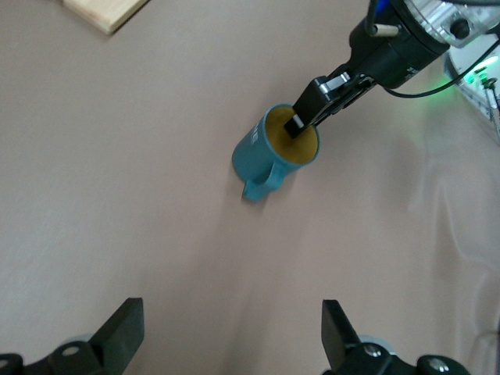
Along the hand's own axes, what displacement gets it to the cutting board near [106, 15] in mm?
=> Left 175 millimeters, up 265 millimeters and forward 240 millimeters
How far apart sideways are the gripper tips and the cup near [266, 155], and in what direction in mm?
=> Right 26 millimeters
Vertical misalignment, gripper frame, to the cup near [266, 155]: how much and which way in mm?
=> Up 86 millimeters
Find the distance between the cup near [266, 155] and the camera. In mm, please.
=> About 347 millimeters
